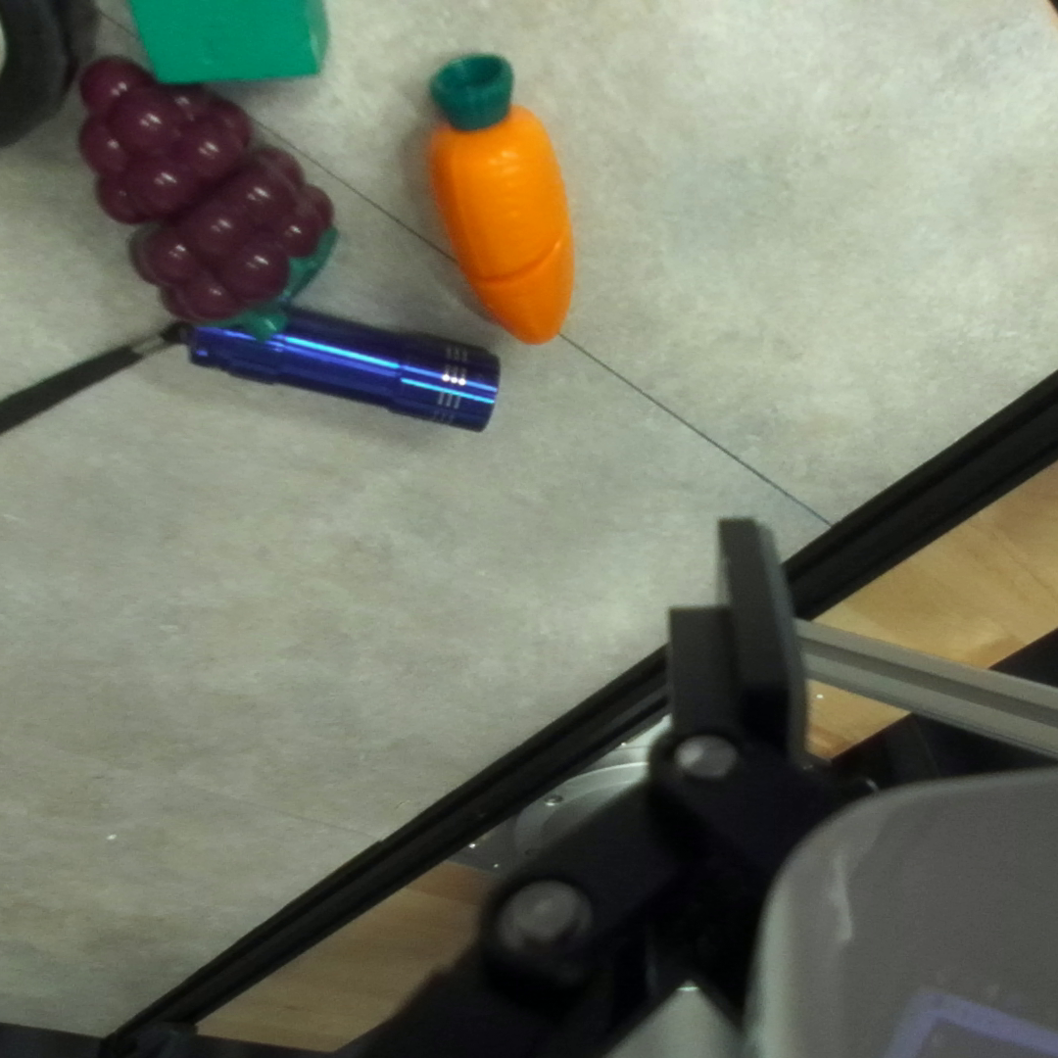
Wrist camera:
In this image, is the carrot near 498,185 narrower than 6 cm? yes
